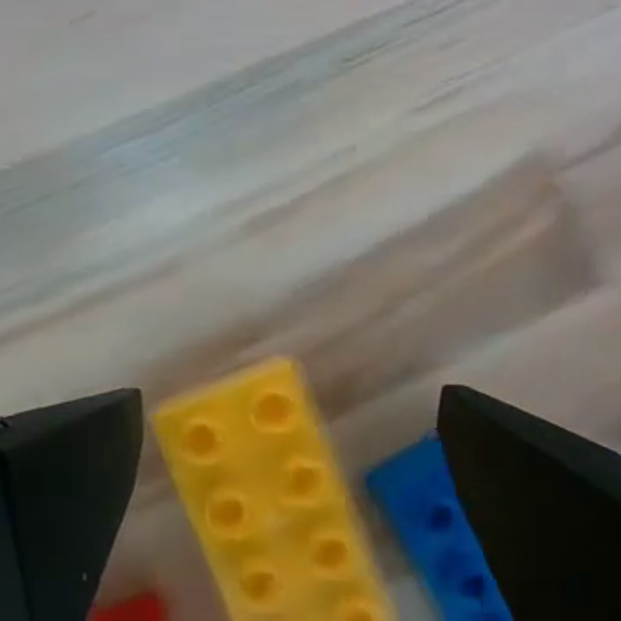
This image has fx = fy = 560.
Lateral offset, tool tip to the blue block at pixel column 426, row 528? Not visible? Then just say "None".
36 millimetres right
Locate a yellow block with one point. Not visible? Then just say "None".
column 266, row 501
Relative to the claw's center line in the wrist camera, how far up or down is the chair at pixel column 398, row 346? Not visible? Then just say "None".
None
